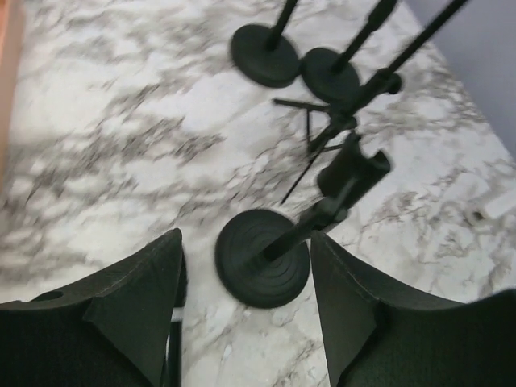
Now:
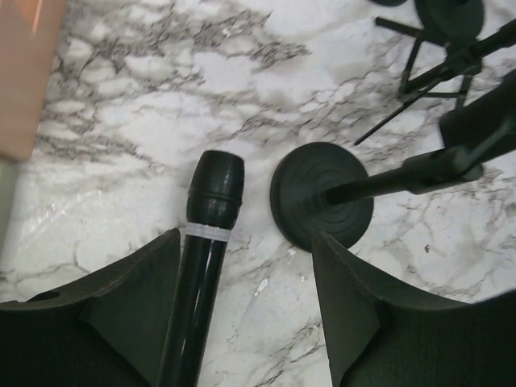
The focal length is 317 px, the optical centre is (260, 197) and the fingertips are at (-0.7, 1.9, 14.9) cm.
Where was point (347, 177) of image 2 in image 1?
[279, 234]
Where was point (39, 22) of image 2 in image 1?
out of view
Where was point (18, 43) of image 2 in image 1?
out of view
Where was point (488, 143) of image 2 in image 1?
[345, 191]
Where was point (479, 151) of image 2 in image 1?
[342, 196]
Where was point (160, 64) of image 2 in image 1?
[96, 180]
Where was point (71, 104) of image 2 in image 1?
[19, 233]
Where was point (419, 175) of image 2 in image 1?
[312, 224]
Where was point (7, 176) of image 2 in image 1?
out of view
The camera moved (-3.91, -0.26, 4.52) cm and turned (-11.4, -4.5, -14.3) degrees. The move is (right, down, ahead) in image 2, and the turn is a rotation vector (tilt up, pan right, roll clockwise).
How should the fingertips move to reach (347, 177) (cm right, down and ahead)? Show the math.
In image 1: (279, 234)
Lens distortion: small
Without the rotation = (279, 234) rotated by (11.4, 4.5, 14.3) degrees = (302, 178)
Parallax in x = 302 − 347 = -45 px
Pixels from centre = 302 − 260 = 42 px
Depth = (focal length × move right − pixels from centre × move ahead) ÷ parallax = (317 × (-3.91) − 42 × 4.52) ÷ (-45) = (-1239.47 − 189.84) ÷ (-45) = -1429.31 ÷ (-45) = 31.8 cm
Right of the camera = (x − centre x) × depth ÷ focal length = (347 − 260) × 31.8 ÷ 317 = 8.7 cm
Down from the camera = (y − centre y) × depth ÷ focal length = (177 − 197) × 31.8 ÷ 317 = -2.0 cm
From the fingertips = (right, down, depth) − fingertips = (8.7, -2.0, 31.8) − (-0.7, 1.9, 14.9) = (9.4, -3.9, 16.9) cm
Between the fingers? no
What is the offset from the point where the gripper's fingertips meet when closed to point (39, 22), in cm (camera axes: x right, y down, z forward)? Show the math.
In image 1: out of view, so can't triangulate
Estimated depth ≈ 21.8 cm
Right of the camera ≈ -15.4 cm
Down from the camera ≈ -12.2 cm
From the fingertips = (right, down, depth) − fingertips = (-15.4, -12.2, 21.8) − (-0.7, 1.9, 14.9) = (-14.7, -14.1, 6.9) cm
Between the fingers? no
